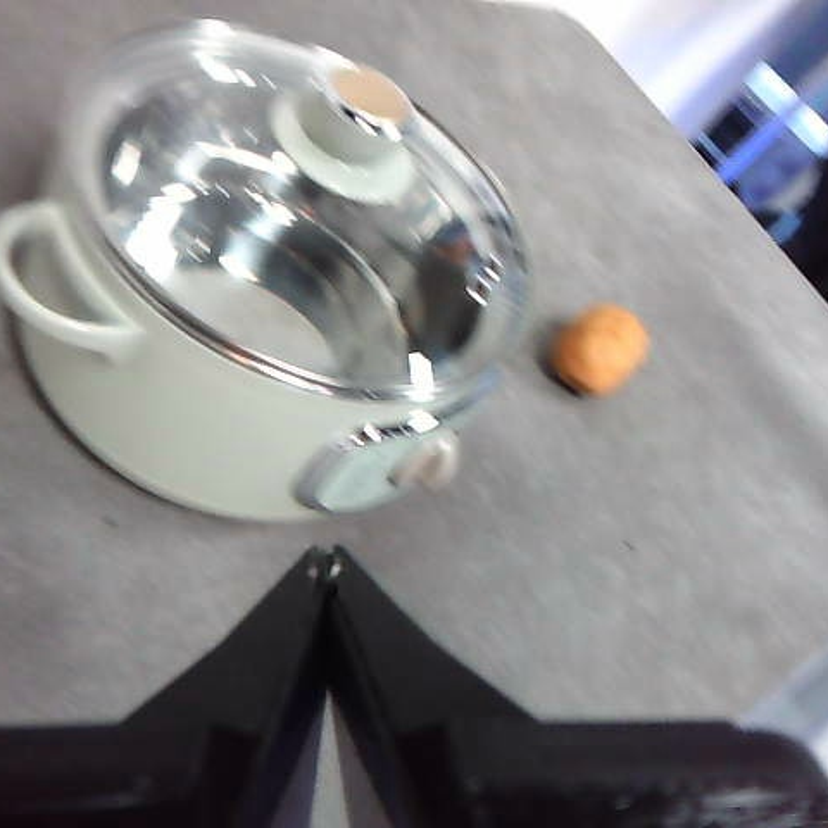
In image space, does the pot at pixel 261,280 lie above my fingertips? Yes.
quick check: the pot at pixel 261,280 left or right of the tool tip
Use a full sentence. To bring the tool in line with the pot at pixel 261,280, nudge it left.
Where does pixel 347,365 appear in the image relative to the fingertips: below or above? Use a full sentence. Pixel 347,365 appears above the fingertips in the image.
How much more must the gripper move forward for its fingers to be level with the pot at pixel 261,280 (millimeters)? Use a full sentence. The forward distance from the fingertips along the approach axis to the pot at pixel 261,280 is 394 mm.
